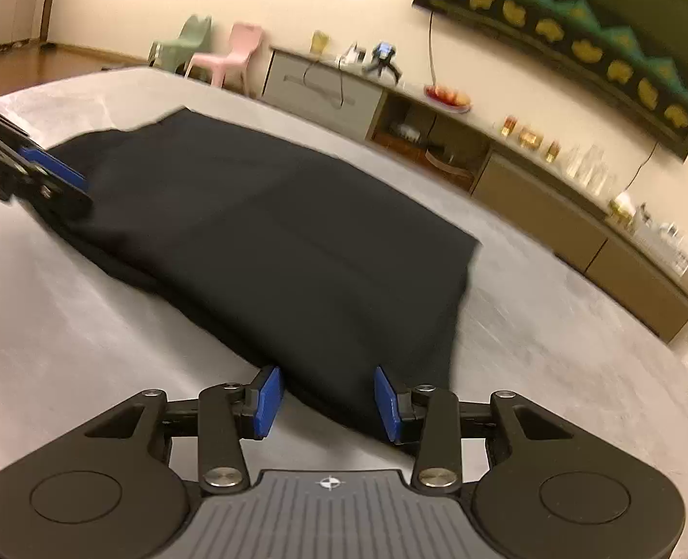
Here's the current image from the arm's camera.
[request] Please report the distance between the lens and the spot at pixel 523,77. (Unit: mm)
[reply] 1320
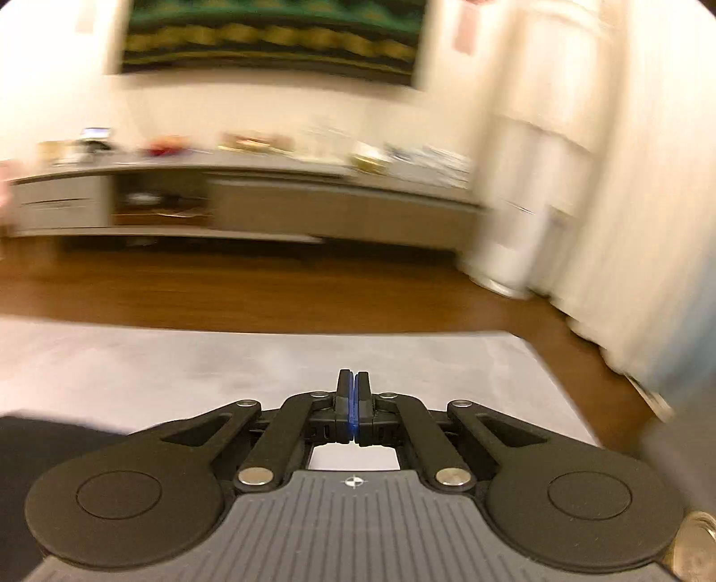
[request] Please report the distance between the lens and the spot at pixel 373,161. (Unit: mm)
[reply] 1381
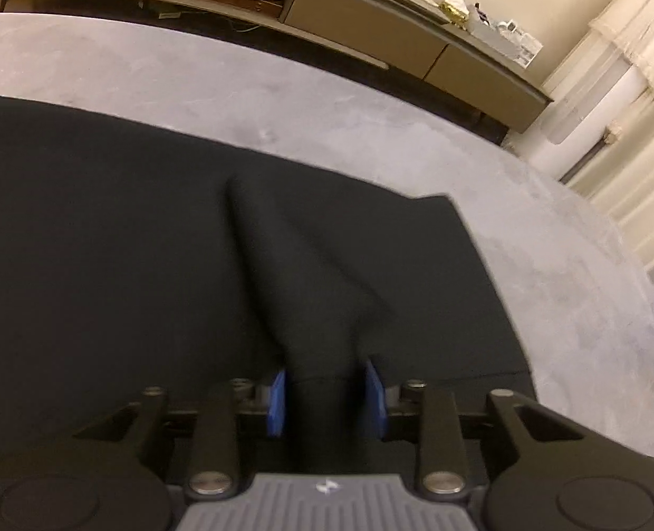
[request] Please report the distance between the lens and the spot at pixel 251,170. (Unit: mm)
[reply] 215
